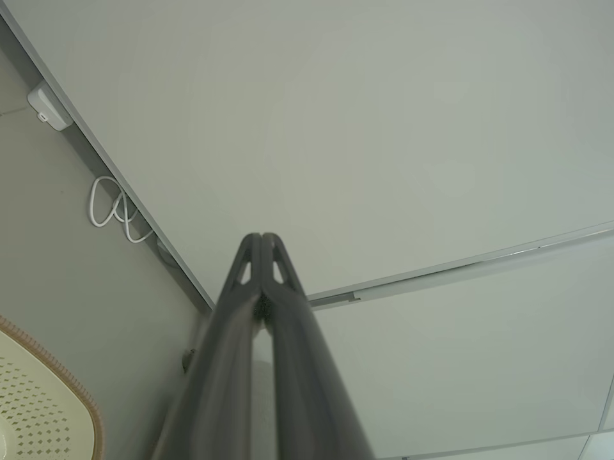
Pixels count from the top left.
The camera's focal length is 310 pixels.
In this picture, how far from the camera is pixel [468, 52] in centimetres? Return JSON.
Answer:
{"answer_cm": 58.9}
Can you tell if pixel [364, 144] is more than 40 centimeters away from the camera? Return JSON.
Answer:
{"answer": true}
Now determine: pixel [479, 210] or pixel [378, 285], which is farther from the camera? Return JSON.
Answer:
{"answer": "pixel [378, 285]"}
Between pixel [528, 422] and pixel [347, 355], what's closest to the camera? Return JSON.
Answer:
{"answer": "pixel [347, 355]"}
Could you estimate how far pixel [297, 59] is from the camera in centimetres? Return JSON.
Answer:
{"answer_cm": 57.3}
